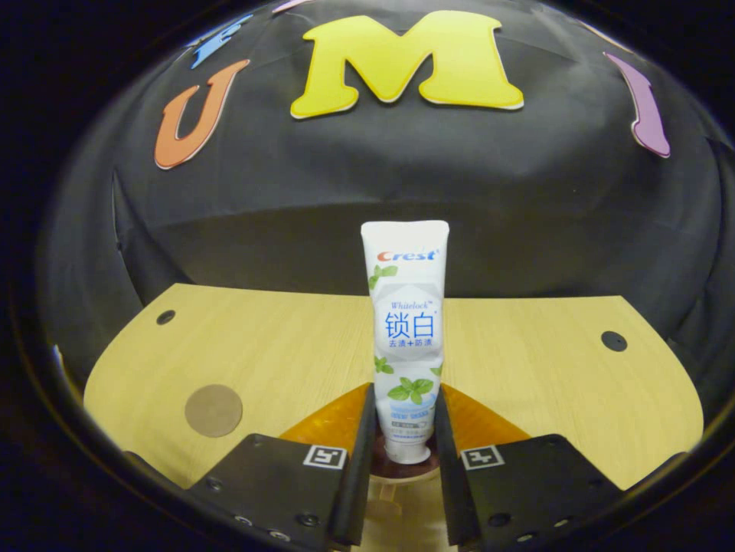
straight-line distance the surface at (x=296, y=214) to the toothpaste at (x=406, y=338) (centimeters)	36.6
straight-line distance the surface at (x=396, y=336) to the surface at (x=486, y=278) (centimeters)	34.9
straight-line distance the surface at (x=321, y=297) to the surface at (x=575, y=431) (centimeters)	41.5
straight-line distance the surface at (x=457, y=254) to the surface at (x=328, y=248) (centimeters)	22.0
